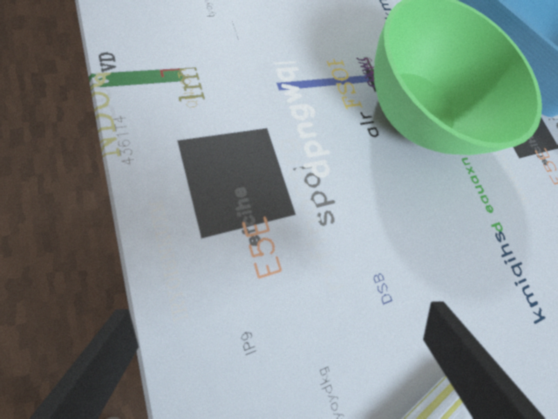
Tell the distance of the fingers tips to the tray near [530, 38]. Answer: 26.1 centimeters
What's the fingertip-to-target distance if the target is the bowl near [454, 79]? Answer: 20.2 centimeters
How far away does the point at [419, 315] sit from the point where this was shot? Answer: 14.4 centimeters
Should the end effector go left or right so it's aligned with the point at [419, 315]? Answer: right
